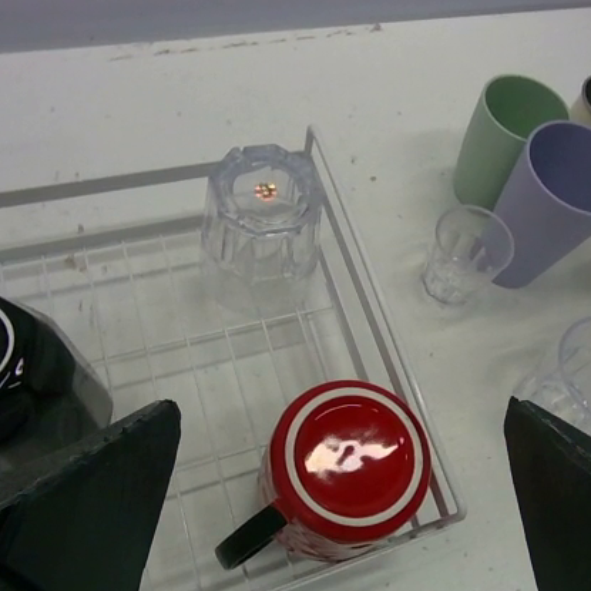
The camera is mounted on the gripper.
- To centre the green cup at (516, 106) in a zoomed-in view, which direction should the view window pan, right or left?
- Right.
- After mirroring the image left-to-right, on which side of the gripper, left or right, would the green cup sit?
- Left.
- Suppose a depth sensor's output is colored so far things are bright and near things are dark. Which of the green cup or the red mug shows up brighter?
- The green cup.
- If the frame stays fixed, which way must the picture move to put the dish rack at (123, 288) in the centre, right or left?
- Right.
